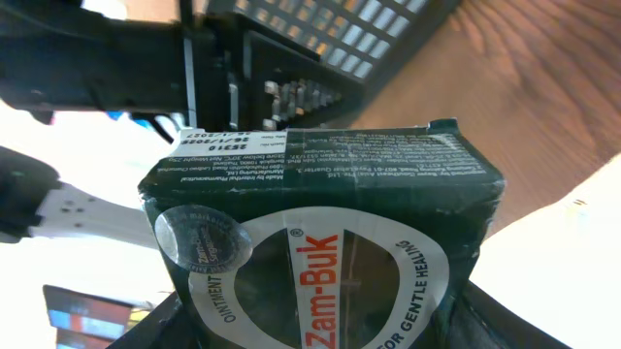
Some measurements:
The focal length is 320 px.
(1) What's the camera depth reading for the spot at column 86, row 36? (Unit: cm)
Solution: 16.9 cm
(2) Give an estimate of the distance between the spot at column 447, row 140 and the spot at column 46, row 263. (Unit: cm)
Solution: 183.4 cm
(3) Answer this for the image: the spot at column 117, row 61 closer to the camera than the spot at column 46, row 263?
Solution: yep
